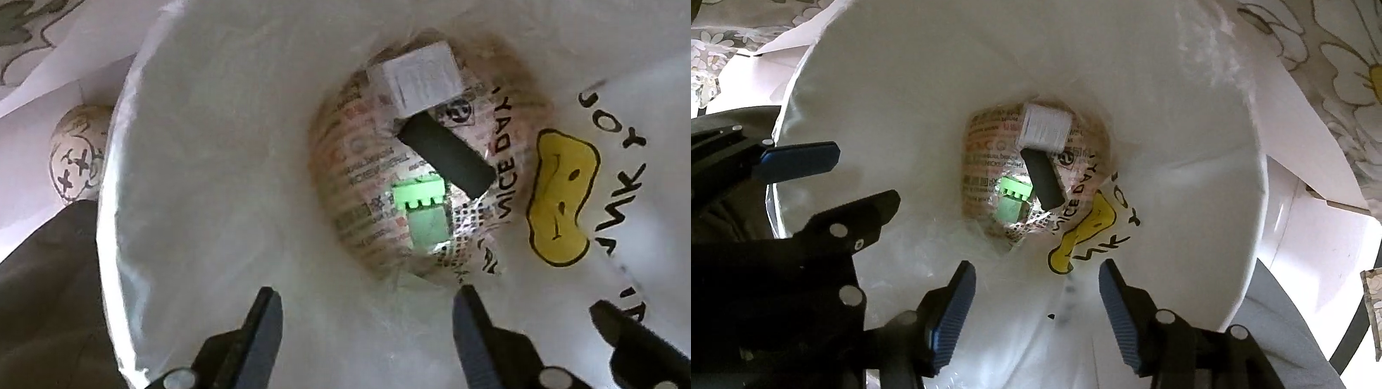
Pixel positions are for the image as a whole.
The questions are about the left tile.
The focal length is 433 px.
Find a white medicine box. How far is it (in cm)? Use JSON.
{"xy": [422, 76], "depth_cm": 30.8}
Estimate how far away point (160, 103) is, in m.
0.089
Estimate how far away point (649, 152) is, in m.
0.205
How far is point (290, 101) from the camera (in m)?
0.216
